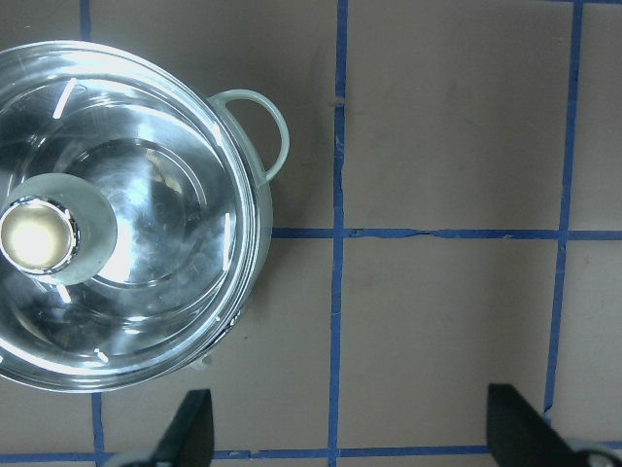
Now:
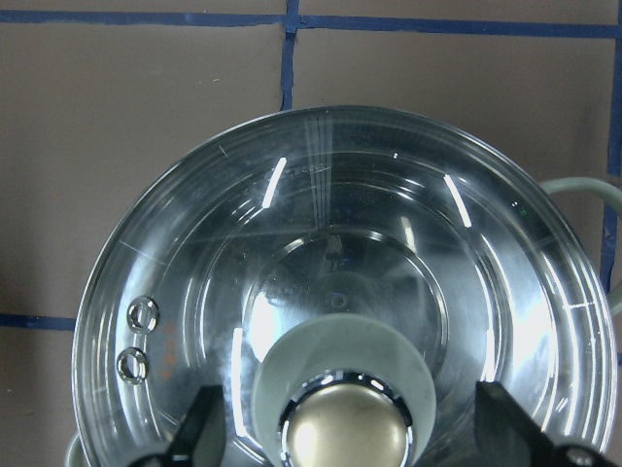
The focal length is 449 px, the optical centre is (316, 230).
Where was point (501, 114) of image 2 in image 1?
[255, 51]
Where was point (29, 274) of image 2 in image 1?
out of view
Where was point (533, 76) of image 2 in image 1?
[277, 21]
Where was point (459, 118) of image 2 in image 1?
[223, 54]
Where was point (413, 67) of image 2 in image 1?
[185, 14]
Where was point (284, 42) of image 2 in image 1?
out of view
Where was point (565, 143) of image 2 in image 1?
[303, 73]
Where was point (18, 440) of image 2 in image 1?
out of view
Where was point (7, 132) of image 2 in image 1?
out of view
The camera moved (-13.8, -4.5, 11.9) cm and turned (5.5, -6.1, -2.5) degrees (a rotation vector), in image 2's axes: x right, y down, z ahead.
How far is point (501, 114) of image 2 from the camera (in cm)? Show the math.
Same point in image 1: (255, 51)
Lens distortion: small
With the camera's turn undone = (255, 51) rotated by (-5.5, 6.1, 2.5) degrees = (311, 99)
Shift in x = 311 - 501 = -190 px
Pixels from centre = 311 - 316 = -5 px
Depth = (focal length * move right - pixels from centre * move ahead) / shift = (449 * (-13.8) - (-5) * 11.9) / (-190) = (-6196.2 - (-59.5)) / (-190) = -6136.7 / (-190) = 32.3 cm
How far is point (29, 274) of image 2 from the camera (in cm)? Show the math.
Same point in image 1: out of view, so can't triangulate
Depth ≈ 34.4 cm
